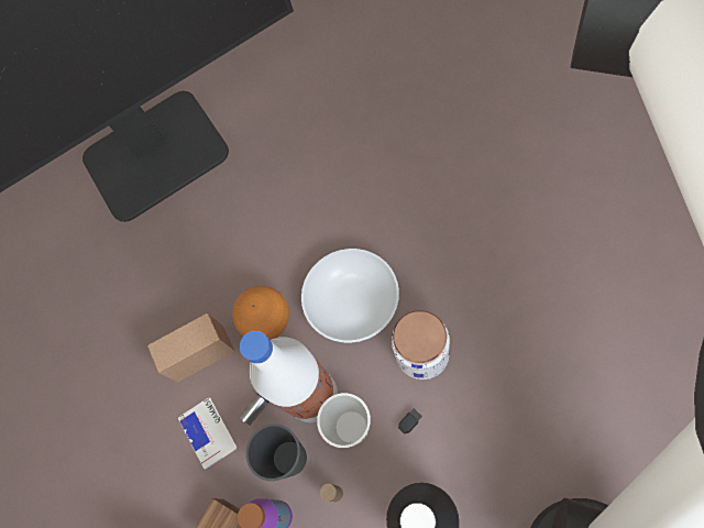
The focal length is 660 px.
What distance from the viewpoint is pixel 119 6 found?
2.800 ft

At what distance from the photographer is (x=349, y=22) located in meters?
1.169

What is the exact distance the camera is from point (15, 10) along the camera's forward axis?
781 mm

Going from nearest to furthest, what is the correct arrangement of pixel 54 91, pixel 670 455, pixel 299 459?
pixel 670 455 → pixel 299 459 → pixel 54 91

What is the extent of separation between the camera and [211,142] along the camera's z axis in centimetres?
110.7

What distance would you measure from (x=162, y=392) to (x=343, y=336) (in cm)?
28.2

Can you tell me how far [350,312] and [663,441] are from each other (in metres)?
0.452

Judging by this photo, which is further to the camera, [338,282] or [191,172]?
[191,172]

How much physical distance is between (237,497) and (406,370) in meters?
0.291

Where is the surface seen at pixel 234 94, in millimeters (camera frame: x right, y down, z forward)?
(-203, -294, 1148)

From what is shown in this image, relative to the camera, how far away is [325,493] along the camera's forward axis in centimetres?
83.7

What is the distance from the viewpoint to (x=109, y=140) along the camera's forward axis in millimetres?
1137

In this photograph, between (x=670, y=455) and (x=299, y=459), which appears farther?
(x=299, y=459)

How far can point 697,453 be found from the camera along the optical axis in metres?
0.387

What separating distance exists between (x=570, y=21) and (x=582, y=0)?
0.156ft

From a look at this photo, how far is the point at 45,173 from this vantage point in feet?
3.750

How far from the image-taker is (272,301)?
3.046 feet

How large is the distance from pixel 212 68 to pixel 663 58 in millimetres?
914

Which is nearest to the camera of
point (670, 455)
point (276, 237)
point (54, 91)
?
point (670, 455)

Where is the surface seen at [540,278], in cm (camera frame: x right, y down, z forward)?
(27.3, 2.1, 95.8)

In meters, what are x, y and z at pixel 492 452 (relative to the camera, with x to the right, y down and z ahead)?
(0.187, 0.252, 0.884)

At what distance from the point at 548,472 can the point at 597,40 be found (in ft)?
1.990
